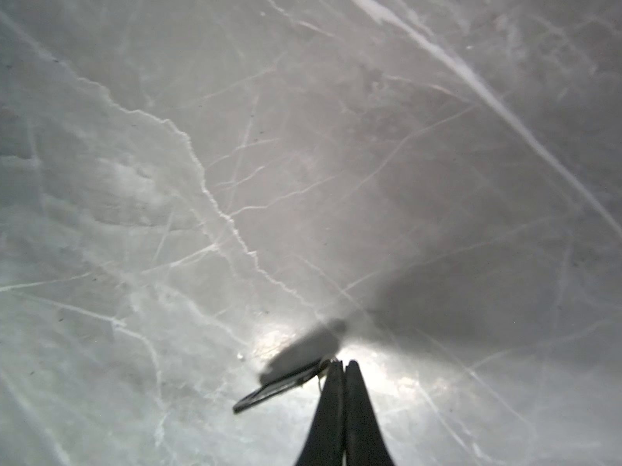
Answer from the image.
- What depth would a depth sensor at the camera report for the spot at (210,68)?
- Estimated at 0.125 m.
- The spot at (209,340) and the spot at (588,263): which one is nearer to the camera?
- Going with the spot at (588,263).
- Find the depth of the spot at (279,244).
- The depth is 0.124 m.
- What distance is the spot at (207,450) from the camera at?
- Maybe 0.151 m.
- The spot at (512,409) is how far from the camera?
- Depth: 0.100 m.
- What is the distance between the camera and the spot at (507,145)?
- About 0.090 m.
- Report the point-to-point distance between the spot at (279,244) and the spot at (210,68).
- Somewhere around 0.082 m.
